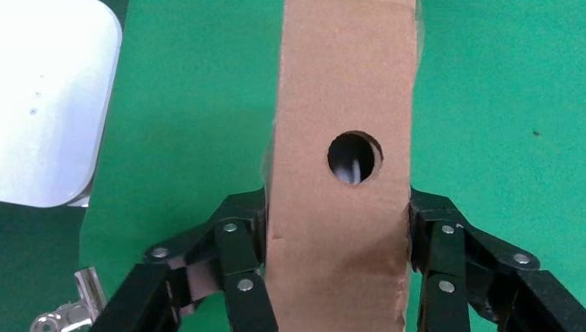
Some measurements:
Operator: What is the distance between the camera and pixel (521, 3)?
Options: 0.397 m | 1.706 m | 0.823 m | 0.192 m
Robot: 0.397 m
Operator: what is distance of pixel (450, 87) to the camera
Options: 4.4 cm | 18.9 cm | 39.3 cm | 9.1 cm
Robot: 39.3 cm
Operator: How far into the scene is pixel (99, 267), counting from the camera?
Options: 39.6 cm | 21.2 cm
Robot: 39.6 cm
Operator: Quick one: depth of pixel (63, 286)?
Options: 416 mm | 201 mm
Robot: 416 mm
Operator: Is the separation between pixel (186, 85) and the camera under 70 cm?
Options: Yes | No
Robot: Yes
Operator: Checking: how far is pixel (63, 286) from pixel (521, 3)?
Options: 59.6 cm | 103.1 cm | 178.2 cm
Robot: 59.6 cm
